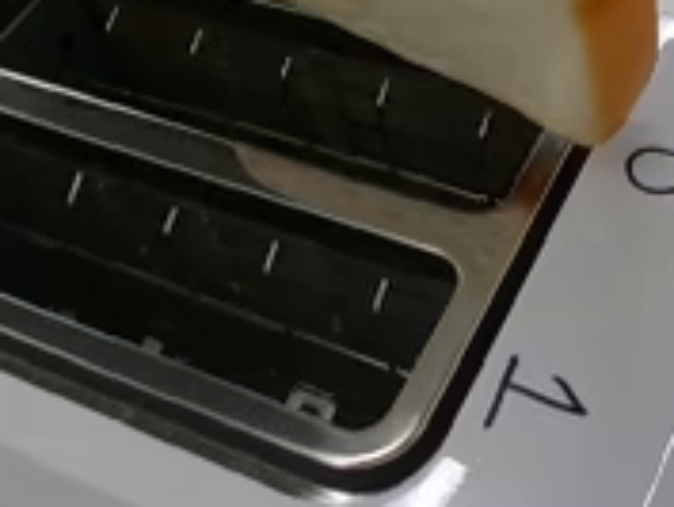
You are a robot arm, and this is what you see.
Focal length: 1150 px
The surface at x=218, y=245 and the surface at x=451, y=383: distance, in meters?
I get 0.073 metres.

What distance is there between the surface at x=279, y=299 and the surface at x=203, y=154, in meters?
0.035 metres or so.

Give the range difference of the surface at x=279, y=299 relative to the surface at x=138, y=402. Give it in meters.
Estimated 0.042 metres.

Estimate how far from the lens the surface at x=451, y=383 is. Give it in meters.
About 0.193 metres.

Is the surface at x=397, y=482 more distant from the camera than 0.4 metres? True or false?
False.

is the surface at x=218, y=245 further away than 0.1 metres from cam
True or false?
True.

Please tell me the depth of the surface at x=531, y=181 as seen from the camera. Give it in meters.
It's roughly 0.214 metres from the lens.

